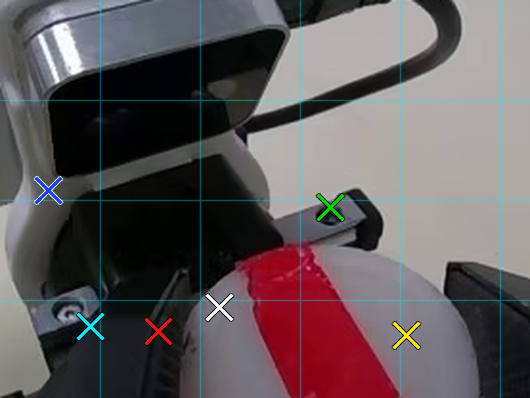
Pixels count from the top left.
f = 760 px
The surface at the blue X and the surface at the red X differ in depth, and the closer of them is the surface at the red X.
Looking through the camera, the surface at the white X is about 4 inches away.
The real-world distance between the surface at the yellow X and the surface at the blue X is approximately 4 inches.
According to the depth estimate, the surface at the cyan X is 3 inches from the camera.
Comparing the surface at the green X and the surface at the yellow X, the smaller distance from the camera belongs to the surface at the yellow X.
